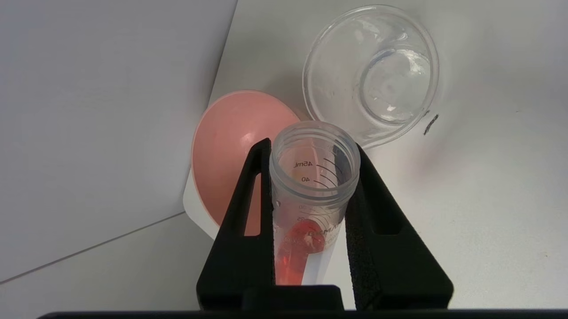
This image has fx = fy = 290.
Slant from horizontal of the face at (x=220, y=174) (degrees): 68°
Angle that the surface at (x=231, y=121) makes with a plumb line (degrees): 35°
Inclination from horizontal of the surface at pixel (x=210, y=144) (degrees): 69°
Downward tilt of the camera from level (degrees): 57°
